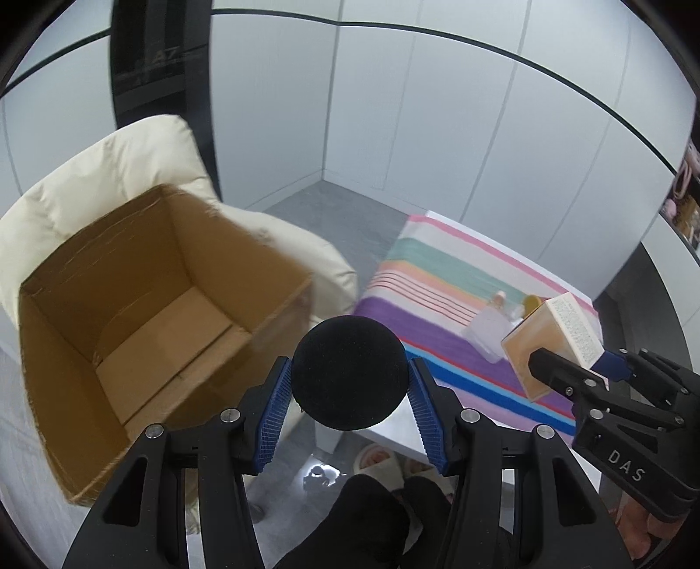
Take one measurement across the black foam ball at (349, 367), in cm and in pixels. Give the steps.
Physical size ≈ 5.1 cm
Edge pixels: (349, 315), (349, 430)
Size in pixels = 430 - 315 = 115 px
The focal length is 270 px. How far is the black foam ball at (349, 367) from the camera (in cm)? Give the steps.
Depth = focal length × physical size / size in pixels = 270 × 5.1 / 115 = 12.0 cm
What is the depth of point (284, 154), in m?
1.214
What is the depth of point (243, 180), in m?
1.093
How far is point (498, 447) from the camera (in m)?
0.058
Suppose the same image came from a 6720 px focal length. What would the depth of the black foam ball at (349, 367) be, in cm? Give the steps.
Depth = focal length × physical size / size in pixels = 6720 × 5.1 / 115 = 298.0 cm
